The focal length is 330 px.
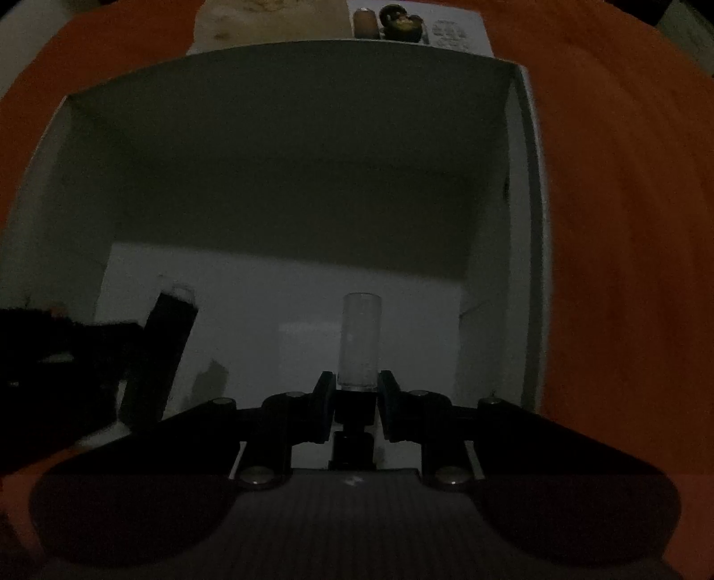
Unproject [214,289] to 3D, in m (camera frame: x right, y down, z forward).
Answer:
(-0.110, -0.010, 0.228)

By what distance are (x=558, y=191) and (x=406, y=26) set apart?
0.20m

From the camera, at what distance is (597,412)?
19.1 cm

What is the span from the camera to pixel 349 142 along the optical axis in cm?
21.5

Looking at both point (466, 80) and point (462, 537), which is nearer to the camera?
point (462, 537)

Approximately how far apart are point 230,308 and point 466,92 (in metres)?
0.21

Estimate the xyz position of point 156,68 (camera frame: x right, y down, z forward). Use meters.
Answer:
(-0.132, -0.148, 0.140)

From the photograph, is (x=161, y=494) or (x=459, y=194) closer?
(x=161, y=494)

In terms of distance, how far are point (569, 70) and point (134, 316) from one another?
1.670 ft

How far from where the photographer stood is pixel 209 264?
0.761 feet

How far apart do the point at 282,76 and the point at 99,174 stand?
200 millimetres

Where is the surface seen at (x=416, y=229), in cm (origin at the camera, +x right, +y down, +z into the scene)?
(3.6, -5.1, 22.7)

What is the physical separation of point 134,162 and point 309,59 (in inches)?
8.70

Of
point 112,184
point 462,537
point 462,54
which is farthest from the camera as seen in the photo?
point 112,184

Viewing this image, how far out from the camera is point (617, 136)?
9.26 inches

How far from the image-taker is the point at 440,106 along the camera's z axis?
0.17 m

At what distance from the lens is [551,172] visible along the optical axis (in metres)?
0.23

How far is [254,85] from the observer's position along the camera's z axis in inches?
6.41

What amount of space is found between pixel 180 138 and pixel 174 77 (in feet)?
0.24

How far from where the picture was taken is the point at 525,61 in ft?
0.85

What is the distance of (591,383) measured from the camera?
19.6 cm

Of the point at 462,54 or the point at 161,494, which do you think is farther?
the point at 462,54

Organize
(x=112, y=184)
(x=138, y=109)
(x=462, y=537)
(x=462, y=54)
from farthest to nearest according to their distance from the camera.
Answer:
1. (x=112, y=184)
2. (x=138, y=109)
3. (x=462, y=54)
4. (x=462, y=537)
